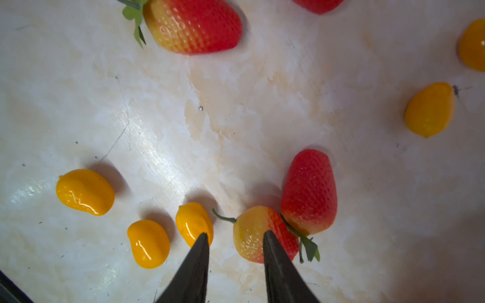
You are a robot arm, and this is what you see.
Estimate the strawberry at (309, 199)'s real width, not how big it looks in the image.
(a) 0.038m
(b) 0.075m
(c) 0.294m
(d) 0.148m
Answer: a
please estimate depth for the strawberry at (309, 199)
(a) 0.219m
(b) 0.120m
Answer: b
